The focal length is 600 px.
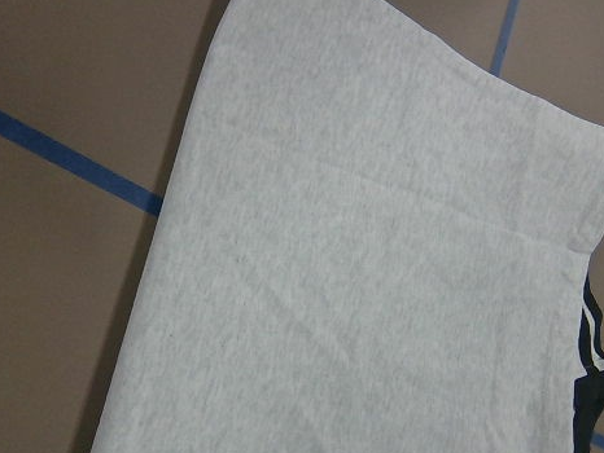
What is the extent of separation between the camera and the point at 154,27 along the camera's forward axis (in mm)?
313

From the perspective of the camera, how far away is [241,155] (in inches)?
12.91

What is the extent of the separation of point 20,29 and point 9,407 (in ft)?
0.55

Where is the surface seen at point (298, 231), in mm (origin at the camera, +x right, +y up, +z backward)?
(-2, -3, -342)

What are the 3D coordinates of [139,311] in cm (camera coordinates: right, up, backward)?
(-7.8, -4.1, -28.6)

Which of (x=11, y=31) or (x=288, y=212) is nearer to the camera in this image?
(x=11, y=31)

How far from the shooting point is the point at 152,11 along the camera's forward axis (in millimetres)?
314

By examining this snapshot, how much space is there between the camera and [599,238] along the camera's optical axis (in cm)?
49.5

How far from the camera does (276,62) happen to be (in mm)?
350

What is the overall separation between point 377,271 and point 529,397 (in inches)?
6.35

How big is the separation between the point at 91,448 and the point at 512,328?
0.29 meters

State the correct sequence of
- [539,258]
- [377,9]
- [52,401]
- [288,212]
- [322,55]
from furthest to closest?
1. [539,258]
2. [377,9]
3. [322,55]
4. [288,212]
5. [52,401]

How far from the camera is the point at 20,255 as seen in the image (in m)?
0.26

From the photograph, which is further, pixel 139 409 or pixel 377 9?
pixel 377 9

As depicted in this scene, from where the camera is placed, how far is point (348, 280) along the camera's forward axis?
13.99 inches

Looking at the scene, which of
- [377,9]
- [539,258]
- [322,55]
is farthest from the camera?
[539,258]

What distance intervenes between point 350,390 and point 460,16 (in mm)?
279

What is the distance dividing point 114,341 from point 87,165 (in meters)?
0.08

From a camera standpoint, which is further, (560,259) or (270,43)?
(560,259)

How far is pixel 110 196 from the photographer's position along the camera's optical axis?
287 mm

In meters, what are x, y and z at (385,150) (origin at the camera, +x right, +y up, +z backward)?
(0.053, 0.048, -0.386)

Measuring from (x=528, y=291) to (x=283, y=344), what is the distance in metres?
0.21

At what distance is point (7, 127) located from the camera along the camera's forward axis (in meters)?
0.27
